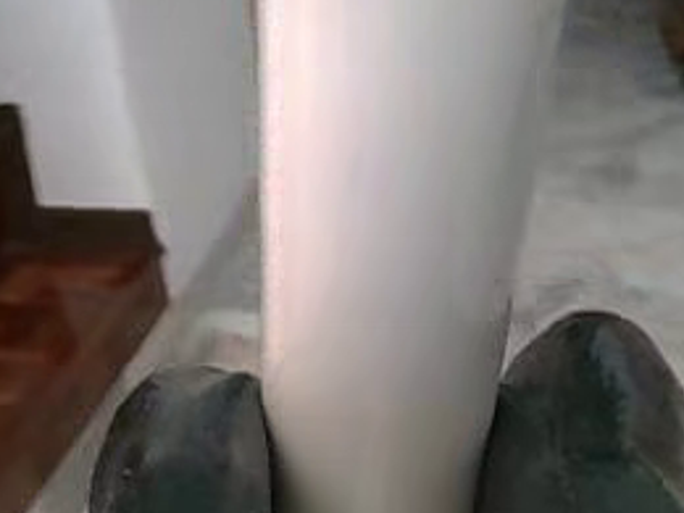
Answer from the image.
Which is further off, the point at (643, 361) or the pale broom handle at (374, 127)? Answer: the point at (643, 361)
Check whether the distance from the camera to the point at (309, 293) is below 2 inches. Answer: no
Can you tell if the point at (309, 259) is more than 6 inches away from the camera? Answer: no
